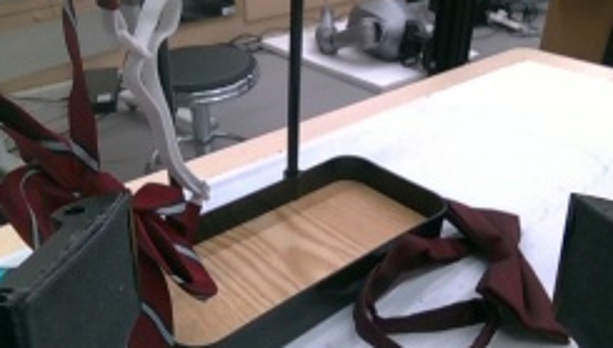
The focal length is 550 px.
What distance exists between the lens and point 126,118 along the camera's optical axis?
2.083 m

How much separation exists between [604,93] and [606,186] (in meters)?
0.214

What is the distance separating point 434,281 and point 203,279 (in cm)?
16.4

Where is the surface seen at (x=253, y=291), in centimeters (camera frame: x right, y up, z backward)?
(-3.0, -6.7, -30.7)

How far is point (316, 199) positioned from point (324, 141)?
0.373 ft

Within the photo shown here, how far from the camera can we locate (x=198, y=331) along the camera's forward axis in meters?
0.282

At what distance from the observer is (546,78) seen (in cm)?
63.9

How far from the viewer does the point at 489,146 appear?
0.488 m

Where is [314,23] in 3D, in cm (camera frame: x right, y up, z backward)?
(4.0, 85.7, -314.4)

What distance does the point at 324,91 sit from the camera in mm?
2310

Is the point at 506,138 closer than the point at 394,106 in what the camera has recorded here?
Yes

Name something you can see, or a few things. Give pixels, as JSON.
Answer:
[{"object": "white strap", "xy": [153, 108]}]

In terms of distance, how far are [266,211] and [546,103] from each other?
357mm

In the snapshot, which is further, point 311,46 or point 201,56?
point 311,46

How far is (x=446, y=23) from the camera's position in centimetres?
152.7

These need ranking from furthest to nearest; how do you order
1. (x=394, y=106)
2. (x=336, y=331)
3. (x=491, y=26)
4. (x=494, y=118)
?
1. (x=491, y=26)
2. (x=394, y=106)
3. (x=494, y=118)
4. (x=336, y=331)

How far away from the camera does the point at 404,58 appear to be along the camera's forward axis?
2526mm

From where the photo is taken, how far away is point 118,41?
0.219 metres
